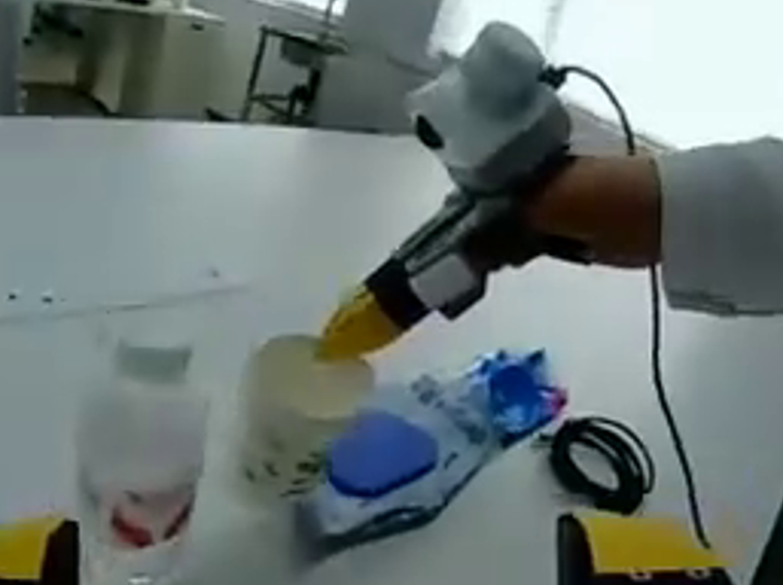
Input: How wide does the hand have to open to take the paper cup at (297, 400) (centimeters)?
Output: 5.3
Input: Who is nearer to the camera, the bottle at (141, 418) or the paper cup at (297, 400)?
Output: bottle
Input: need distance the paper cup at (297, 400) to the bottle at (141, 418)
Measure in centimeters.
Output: 9.1
